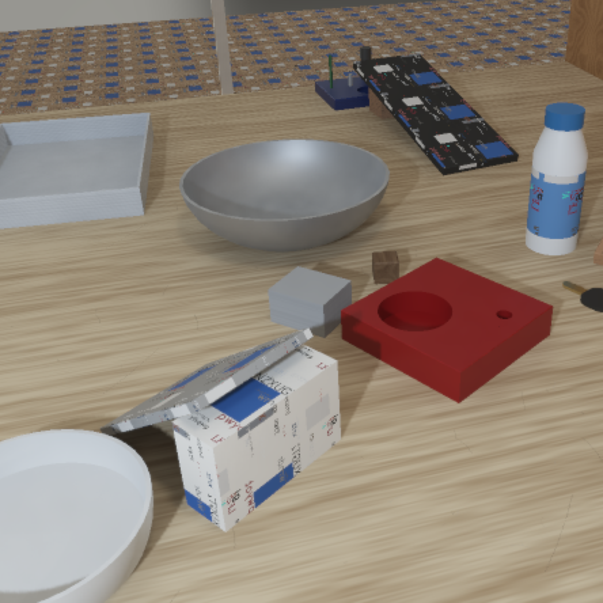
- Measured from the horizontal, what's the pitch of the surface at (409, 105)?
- 13°
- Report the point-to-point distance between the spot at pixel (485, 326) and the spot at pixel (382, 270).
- 4.6 inches
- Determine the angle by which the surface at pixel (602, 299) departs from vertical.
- 89°
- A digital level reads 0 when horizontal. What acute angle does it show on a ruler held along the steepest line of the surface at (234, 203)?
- 36°
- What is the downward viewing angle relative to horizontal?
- 32°
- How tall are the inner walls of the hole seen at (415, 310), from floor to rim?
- 0.6 inches
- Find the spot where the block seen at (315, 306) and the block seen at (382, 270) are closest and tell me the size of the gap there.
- 1.6 inches
